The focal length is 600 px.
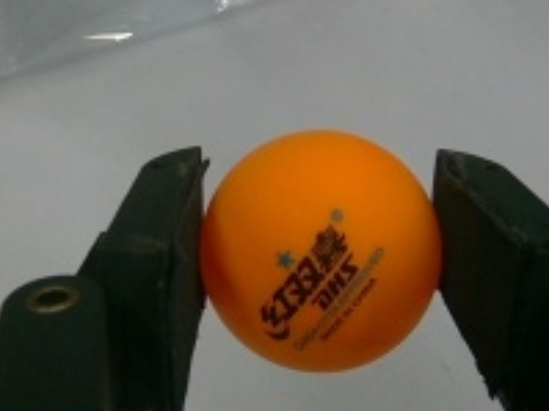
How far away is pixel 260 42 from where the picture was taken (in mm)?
284

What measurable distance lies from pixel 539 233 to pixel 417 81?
0.223 meters

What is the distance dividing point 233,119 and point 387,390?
0.411 feet

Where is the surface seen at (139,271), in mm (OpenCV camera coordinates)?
(-16, 8, 73)

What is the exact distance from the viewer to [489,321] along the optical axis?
8.1cm

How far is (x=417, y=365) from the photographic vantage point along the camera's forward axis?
216mm

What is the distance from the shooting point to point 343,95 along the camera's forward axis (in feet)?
0.899

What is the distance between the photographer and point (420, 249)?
8.7 centimetres

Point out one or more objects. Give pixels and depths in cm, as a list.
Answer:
- orange ball (321, 246): 8.2 cm

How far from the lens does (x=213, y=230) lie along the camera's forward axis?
9.0 centimetres

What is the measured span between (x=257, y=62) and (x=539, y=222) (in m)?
0.216

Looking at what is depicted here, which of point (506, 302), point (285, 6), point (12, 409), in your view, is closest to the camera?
point (12, 409)

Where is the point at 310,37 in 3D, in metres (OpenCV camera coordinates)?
(0.018, -0.083, 0.291)

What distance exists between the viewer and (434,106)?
0.912 ft

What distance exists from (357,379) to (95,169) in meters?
0.127

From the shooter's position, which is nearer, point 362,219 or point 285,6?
point 362,219

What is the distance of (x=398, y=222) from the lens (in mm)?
85

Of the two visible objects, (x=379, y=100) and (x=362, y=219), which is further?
(x=379, y=100)
